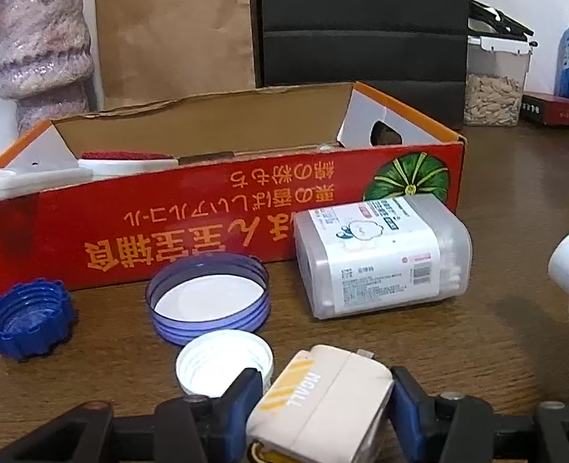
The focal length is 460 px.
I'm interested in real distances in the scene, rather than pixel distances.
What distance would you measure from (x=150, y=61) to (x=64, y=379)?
0.438 m

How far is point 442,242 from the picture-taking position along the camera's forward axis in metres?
0.215

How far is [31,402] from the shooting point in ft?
0.608

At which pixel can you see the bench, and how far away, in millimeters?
(541, 198), 361 millimeters

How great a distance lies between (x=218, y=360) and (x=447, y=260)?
0.120 m

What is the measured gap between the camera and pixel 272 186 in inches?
10.11

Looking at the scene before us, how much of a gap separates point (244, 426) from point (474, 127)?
1.832 feet

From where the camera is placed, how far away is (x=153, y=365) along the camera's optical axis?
0.681 ft

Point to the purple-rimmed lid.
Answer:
(208, 297)

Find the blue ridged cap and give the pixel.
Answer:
(29, 317)

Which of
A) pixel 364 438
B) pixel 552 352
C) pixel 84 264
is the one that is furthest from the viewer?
pixel 84 264

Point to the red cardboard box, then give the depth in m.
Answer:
[204, 236], 0.265 m

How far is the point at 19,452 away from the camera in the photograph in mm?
71

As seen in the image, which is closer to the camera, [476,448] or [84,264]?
[476,448]

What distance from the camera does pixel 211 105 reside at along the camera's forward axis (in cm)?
44.9

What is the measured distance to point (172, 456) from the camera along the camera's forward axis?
2.92 inches

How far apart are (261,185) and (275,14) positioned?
0.317m

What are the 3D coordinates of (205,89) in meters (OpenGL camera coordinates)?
(-0.098, 0.173, -0.536)

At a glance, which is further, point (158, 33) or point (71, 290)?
point (158, 33)

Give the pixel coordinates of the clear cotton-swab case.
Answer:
(382, 254)

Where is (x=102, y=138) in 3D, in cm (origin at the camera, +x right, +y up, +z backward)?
(-18.9, 9.8, -44.2)

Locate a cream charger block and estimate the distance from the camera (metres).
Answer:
[319,425], 0.115 metres

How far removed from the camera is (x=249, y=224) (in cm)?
26.6
